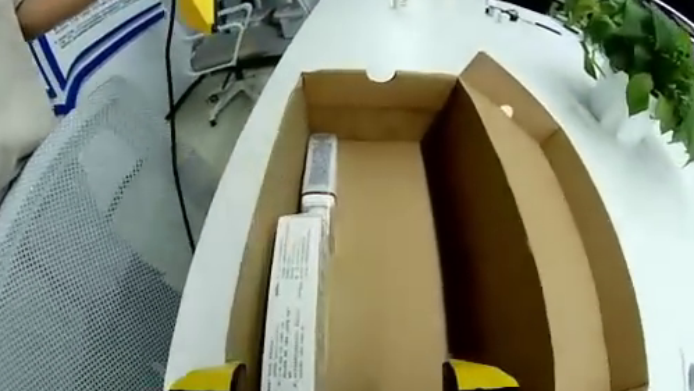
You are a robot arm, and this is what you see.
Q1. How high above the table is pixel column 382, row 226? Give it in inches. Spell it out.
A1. zero inches

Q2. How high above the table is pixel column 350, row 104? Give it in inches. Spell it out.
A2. two inches

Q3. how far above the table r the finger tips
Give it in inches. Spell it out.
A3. three inches

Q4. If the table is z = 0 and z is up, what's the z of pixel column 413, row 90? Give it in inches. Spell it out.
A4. three inches

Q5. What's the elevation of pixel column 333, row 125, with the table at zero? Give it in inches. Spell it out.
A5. one inch

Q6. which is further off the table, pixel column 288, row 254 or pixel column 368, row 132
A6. pixel column 288, row 254

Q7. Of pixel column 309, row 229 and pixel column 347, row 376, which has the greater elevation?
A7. pixel column 309, row 229

